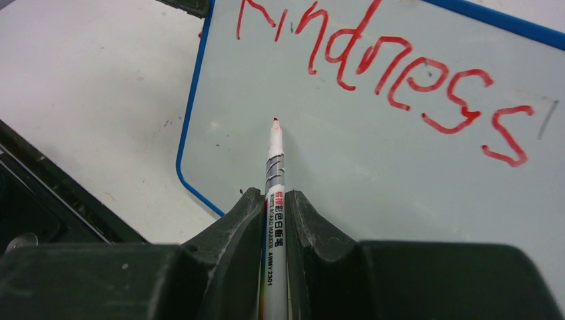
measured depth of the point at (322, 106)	18.5 cm
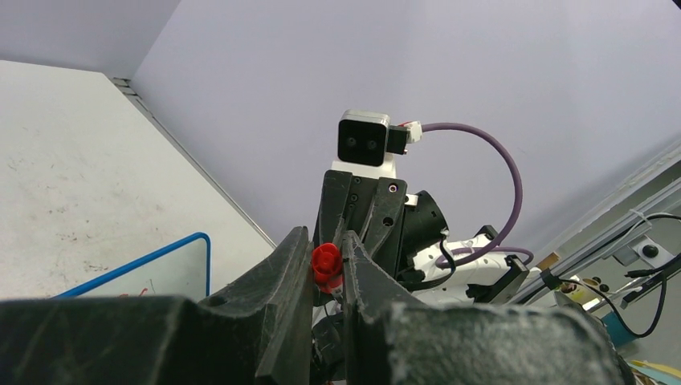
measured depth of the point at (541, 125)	68.9 cm
